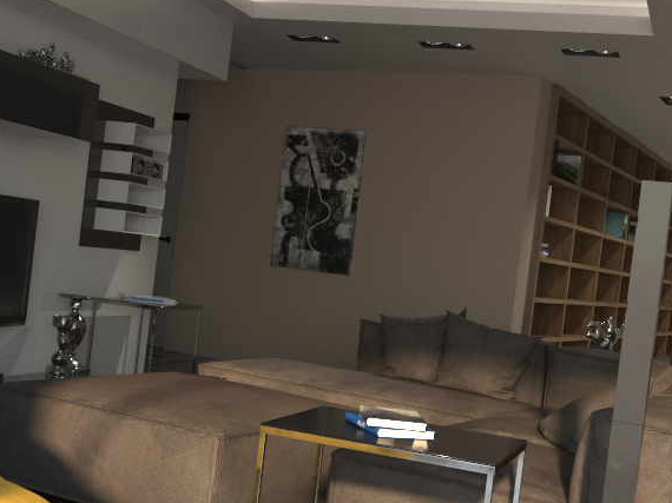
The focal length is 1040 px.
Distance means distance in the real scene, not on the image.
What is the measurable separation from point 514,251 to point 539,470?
4613 millimetres

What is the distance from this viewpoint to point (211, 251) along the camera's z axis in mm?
8998

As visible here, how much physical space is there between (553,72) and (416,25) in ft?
4.62

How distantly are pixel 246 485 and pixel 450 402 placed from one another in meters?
1.44

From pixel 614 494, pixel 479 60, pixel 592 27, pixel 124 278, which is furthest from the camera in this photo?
pixel 479 60

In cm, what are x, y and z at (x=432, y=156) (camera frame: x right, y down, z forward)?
(75, -74, 804)

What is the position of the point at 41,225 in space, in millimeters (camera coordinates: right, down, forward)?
(-1689, -147, 6020)

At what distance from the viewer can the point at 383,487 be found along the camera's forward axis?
317 centimetres

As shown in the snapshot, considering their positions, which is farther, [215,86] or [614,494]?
[215,86]

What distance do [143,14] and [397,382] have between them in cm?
268

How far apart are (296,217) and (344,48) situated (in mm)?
1602

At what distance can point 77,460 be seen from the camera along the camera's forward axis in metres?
3.63

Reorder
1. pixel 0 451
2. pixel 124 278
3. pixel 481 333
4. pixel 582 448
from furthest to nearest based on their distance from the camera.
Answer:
pixel 124 278, pixel 481 333, pixel 0 451, pixel 582 448

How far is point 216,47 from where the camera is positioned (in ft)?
22.8

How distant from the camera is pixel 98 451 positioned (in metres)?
3.58

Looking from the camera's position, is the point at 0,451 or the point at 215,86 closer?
the point at 0,451

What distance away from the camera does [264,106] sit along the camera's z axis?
883cm

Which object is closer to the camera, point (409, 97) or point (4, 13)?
point (4, 13)

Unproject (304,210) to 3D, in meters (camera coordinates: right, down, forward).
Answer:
(-0.25, -0.34, 8.54)

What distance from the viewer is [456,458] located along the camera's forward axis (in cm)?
242

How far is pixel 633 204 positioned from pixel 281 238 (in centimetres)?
452

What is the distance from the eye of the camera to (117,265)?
682 centimetres

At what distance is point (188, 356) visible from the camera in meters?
8.84
